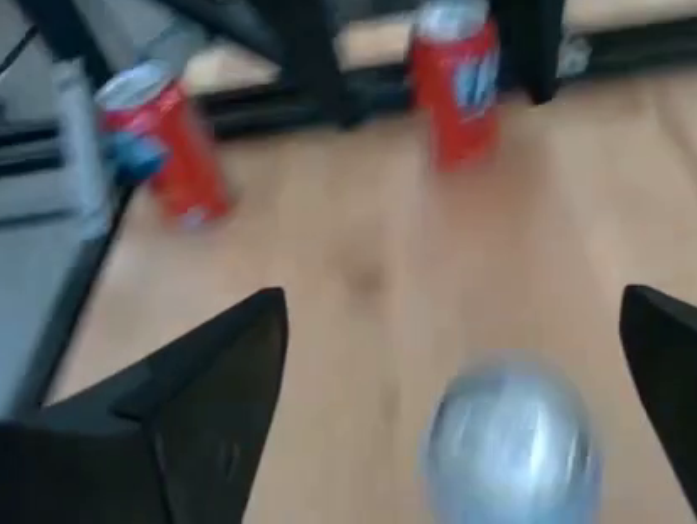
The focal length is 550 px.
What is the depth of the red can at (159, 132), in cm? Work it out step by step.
Actual size ≈ 12.3 cm
Edges: (123, 71), (209, 219)
Size in pixels = √((209 − 123)² + (219 − 71)²) = 171 px
Distance from the camera = focal length × actual size / size in pixels = 550 × 12.3 / 171 = 39.6 cm
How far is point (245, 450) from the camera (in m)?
0.086
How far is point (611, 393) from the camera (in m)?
0.302
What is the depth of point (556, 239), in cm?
38.2
